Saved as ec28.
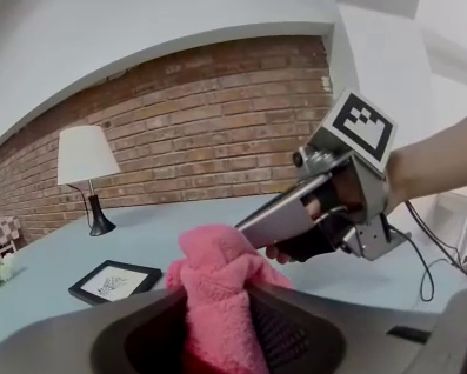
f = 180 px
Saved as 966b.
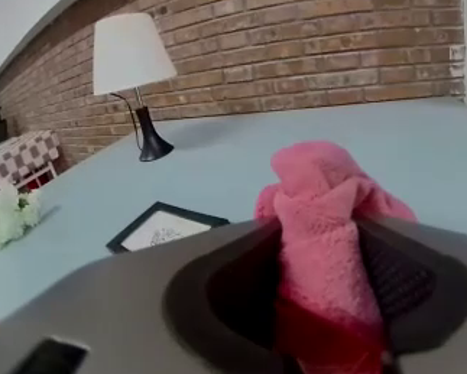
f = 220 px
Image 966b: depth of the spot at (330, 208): 9.0 cm
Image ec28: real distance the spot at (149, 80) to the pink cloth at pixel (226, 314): 89.2 cm
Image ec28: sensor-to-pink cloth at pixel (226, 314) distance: 7.9 cm
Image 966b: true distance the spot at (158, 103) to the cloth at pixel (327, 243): 96.6 cm
